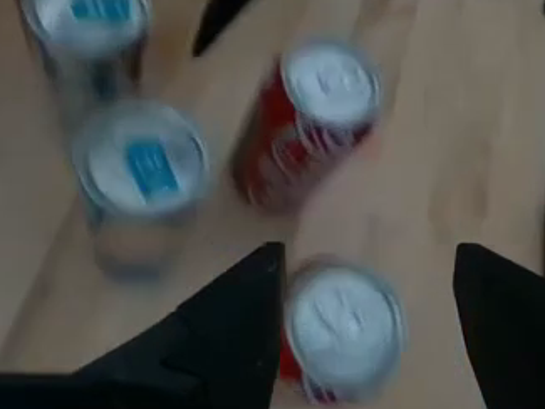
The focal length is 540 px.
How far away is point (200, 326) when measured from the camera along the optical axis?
0.071 metres

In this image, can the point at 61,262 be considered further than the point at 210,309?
Yes

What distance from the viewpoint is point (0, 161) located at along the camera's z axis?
0.343m

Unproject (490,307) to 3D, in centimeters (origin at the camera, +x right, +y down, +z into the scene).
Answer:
(3.6, 1.7, 8.7)

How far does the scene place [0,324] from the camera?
315 mm

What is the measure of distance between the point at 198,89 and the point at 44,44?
0.161 m

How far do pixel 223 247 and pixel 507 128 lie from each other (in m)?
0.267

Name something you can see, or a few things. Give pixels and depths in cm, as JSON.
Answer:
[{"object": "red can", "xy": [341, 329], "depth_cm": 23.1}]

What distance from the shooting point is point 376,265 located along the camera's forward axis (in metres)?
0.378

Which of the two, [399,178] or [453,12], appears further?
[453,12]

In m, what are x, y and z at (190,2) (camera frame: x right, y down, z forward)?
(-0.062, -0.154, 0.413)

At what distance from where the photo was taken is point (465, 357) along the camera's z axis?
0.371m

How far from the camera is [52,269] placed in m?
0.330

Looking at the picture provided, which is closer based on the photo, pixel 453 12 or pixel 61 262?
pixel 61 262

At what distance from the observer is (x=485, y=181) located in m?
0.423

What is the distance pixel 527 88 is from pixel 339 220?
0.235m

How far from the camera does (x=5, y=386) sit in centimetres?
3.7

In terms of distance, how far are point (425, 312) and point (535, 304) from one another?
0.315 m
